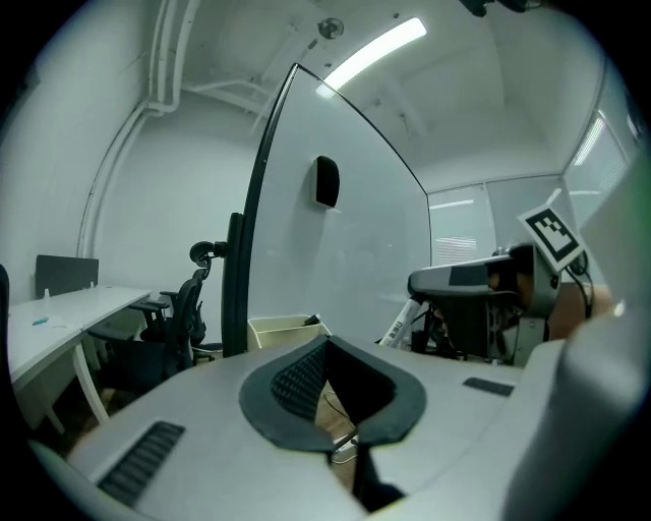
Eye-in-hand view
The distance from the camera to pixel column 420, row 150 comes out to 222 centimeters.
Compared with pixel column 311, row 190, pixel column 401, row 140 is farther from the lens by 206 centimeters.
Measured point to point, pixel column 253, row 256 and pixel column 401, row 140 are 352 centimeters apart.
The straight-line distance between pixel column 429, row 165 and pixel column 391, row 263 is 283 centimeters.
Along the camera's viewing axis, pixel column 450, row 262 is 197 centimeters out.
Looking at pixel column 253, row 256 and pixel column 391, row 263, the camera sits closer to pixel column 253, row 256.
The direct distance between pixel column 450, row 262 and pixel column 311, row 190 works out to 255 centimeters.
